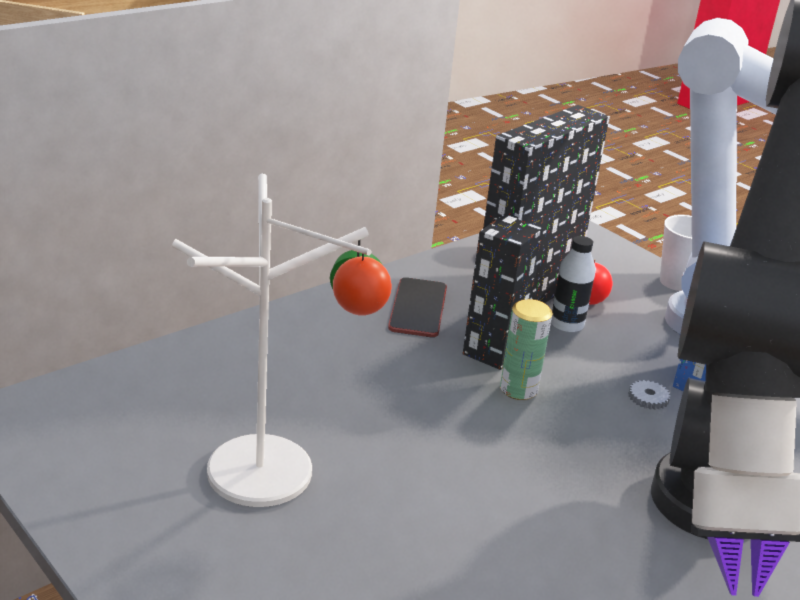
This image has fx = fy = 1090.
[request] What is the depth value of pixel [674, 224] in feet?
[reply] 5.9 feet
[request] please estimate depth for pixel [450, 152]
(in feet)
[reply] 13.5 feet
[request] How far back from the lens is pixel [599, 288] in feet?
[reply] 5.6 feet
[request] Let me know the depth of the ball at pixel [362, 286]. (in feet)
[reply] 3.4 feet
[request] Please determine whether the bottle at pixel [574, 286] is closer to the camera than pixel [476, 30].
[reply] yes
